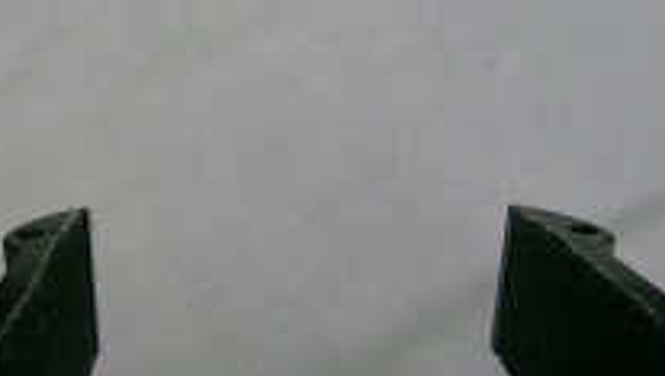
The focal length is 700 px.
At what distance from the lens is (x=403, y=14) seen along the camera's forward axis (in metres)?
0.228

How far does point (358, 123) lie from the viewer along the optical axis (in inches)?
7.97

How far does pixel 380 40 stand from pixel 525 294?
0.132 metres

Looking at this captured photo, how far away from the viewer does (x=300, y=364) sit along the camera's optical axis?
6.32 inches

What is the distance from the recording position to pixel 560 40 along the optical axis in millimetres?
223

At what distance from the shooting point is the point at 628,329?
81mm

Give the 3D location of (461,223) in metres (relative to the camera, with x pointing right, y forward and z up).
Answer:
(0.032, 0.184, -0.009)

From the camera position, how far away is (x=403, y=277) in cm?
17.5

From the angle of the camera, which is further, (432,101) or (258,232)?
(432,101)

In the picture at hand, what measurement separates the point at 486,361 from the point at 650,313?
8.8 cm

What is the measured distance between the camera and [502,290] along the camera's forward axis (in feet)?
0.381

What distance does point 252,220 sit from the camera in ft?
0.603

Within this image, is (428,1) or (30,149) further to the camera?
(428,1)

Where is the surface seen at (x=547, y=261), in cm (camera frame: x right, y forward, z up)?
(2.8, 9.8, -1.0)

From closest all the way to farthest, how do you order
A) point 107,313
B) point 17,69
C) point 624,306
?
point 624,306, point 107,313, point 17,69

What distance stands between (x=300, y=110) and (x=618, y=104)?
8.8 cm

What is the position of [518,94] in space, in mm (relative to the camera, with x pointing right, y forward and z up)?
(51, 210, 26)

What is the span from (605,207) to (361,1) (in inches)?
3.85

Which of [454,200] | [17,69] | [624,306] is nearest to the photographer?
[624,306]

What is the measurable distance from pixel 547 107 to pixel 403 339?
3.27 inches

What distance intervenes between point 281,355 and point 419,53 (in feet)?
0.342

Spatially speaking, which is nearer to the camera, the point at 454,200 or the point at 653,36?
the point at 454,200

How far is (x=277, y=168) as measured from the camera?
0.634ft
